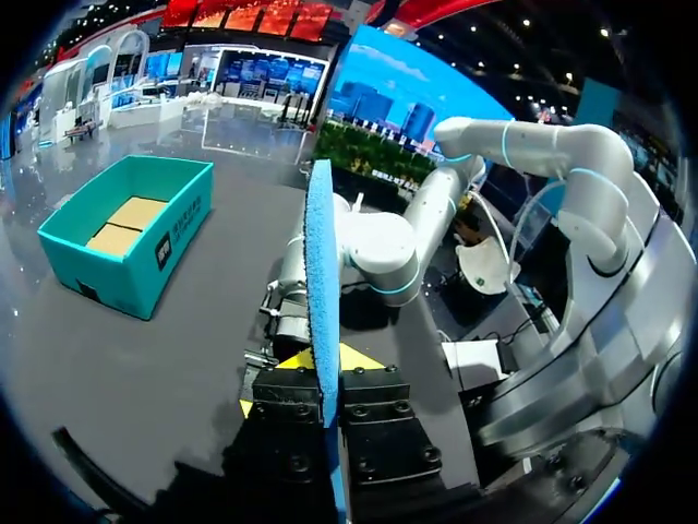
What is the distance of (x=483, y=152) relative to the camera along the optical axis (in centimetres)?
39.1

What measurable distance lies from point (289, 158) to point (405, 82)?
2.251 m

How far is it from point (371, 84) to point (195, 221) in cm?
204.5

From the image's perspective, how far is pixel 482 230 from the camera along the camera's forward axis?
346.0 cm

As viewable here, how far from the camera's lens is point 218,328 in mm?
343

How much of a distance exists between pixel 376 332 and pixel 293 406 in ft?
1.339

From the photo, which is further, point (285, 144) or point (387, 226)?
point (285, 144)

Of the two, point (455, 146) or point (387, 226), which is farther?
point (455, 146)

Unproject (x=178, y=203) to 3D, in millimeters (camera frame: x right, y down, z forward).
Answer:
(-301, -107, 340)

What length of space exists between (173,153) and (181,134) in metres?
1.016

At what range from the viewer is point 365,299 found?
1.707ft

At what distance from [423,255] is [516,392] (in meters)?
0.601

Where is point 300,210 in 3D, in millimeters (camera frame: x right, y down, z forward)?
(-131, -164, 720)

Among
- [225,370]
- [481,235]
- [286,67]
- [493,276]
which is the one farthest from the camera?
[286,67]

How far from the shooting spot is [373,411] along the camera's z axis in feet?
0.229

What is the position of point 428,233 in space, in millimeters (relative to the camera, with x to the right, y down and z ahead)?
(162, -53, 409)

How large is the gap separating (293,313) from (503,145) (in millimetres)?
472

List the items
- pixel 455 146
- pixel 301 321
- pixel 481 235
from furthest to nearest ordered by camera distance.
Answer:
pixel 481 235 > pixel 455 146 > pixel 301 321

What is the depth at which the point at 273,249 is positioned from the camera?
1.764 feet

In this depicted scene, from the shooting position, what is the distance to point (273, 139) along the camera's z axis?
3.871 meters

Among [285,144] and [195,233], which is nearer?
[195,233]

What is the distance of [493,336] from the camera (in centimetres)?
97.4

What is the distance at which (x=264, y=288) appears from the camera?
443 mm
